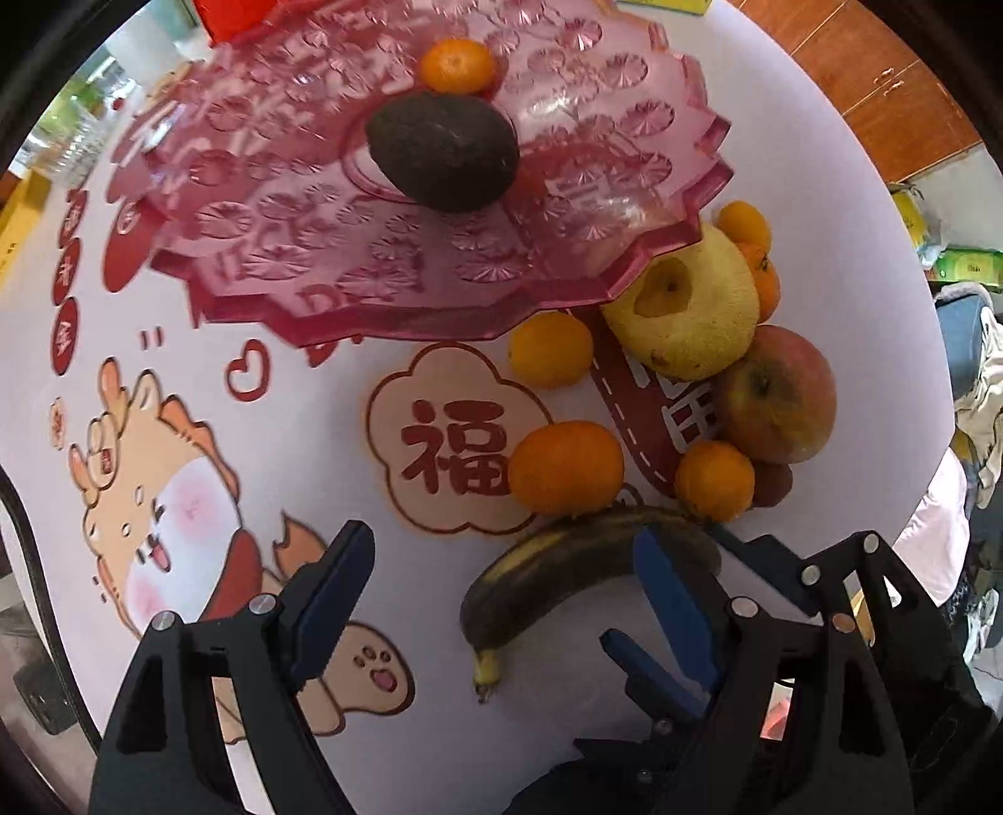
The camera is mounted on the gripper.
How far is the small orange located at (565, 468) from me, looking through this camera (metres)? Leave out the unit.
0.138
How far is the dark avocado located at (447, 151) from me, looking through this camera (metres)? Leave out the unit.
0.121
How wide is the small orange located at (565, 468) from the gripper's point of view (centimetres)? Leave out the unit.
4.5
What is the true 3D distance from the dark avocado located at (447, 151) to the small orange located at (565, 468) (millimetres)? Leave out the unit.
131
